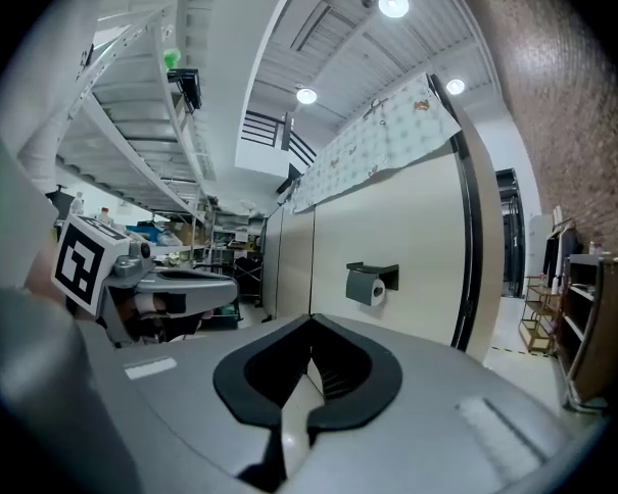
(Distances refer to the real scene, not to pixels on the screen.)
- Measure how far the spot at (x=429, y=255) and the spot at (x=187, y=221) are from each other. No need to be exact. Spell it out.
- ninety-nine inches
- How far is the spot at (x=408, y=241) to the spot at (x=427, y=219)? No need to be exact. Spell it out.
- four inches
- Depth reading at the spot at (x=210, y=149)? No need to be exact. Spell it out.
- eighty-two inches
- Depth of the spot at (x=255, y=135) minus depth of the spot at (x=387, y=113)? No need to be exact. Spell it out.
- ninety-five inches
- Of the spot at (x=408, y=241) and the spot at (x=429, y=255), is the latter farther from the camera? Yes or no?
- no
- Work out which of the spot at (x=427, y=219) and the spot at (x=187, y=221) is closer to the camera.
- the spot at (x=427, y=219)
